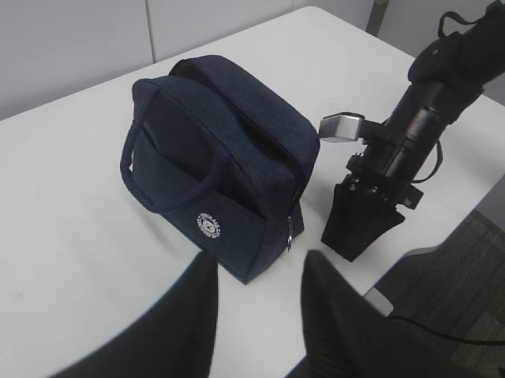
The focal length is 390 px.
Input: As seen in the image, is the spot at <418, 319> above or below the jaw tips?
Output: below
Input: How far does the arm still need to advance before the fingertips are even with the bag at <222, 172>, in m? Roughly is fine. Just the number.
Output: 0.24
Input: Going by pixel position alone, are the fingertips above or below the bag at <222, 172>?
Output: below
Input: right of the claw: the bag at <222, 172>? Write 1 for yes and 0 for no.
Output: 0
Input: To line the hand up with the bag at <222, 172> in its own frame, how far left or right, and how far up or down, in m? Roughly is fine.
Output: 0.03 left, 0.06 down
